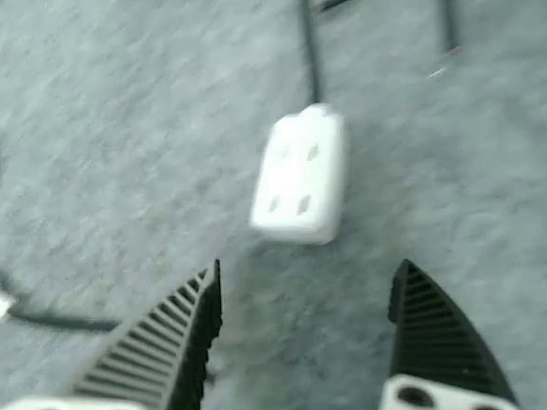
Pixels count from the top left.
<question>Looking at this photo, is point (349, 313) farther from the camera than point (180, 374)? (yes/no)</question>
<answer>Yes.</answer>
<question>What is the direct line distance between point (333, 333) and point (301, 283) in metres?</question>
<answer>0.020</answer>
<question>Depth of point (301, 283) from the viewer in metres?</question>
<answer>0.155</answer>
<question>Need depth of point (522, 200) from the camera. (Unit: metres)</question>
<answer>0.137</answer>
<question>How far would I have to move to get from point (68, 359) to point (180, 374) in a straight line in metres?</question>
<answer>0.122</answer>
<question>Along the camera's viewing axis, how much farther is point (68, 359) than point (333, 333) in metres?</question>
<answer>0.035</answer>
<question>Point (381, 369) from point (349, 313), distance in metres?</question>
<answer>0.020</answer>
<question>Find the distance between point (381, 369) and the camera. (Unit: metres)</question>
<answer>0.137</answer>
